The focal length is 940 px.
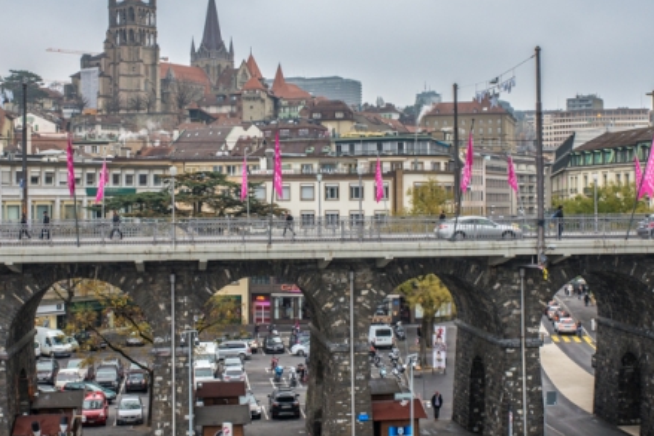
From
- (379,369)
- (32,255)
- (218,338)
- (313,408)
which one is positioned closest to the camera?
(32,255)

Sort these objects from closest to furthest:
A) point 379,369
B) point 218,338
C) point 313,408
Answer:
point 313,408 → point 379,369 → point 218,338

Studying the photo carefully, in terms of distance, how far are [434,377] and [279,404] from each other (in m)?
15.5

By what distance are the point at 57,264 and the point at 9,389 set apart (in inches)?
215

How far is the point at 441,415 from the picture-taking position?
49702mm

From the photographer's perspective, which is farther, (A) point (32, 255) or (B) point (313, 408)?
(B) point (313, 408)

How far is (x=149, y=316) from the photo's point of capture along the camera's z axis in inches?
1485

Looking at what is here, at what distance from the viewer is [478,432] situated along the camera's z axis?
45654mm

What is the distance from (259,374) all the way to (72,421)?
2270cm

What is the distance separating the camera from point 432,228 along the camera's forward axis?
135 feet

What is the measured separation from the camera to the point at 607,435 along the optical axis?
149 ft

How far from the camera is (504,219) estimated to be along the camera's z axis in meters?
41.9

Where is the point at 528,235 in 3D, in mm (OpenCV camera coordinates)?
(8558, 759, 40271)

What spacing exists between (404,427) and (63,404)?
49.9ft

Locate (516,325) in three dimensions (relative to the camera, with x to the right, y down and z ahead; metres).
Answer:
(8.01, 4.54, 40.13)

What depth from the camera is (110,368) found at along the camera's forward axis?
200 ft

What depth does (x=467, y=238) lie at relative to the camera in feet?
131

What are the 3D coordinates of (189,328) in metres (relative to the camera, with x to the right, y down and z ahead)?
(-5.42, 4.36, 37.32)

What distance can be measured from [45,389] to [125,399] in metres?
8.43

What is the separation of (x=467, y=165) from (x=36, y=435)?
2398 cm

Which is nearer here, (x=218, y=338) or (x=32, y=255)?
(x=32, y=255)

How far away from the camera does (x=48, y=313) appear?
77.0m

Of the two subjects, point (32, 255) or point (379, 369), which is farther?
point (379, 369)
